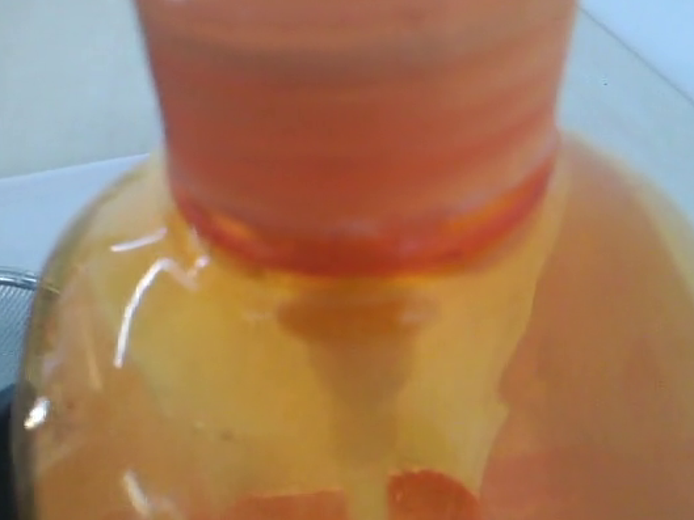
Taking depth into account, the spot at (436, 81) and the spot at (566, 309) are seventeen centimetres apart.
Between the spot at (236, 155) and the spot at (33, 296), the distance is seventeen centimetres.
Between the spot at (627, 13) and the spot at (436, 81), the greater distance from the camera belongs to the spot at (627, 13).
Of the spot at (243, 151) and the spot at (566, 309), the camera is closer to the spot at (566, 309).
The 3D distance between the spot at (243, 151) and the spot at (147, 160) comes to seven centimetres.
The nearer to the camera, of the spot at (236, 155) and the spot at (33, 296), is the spot at (33, 296).
Along the camera's viewing axis, the spot at (147, 160) is forty-three centimetres out.
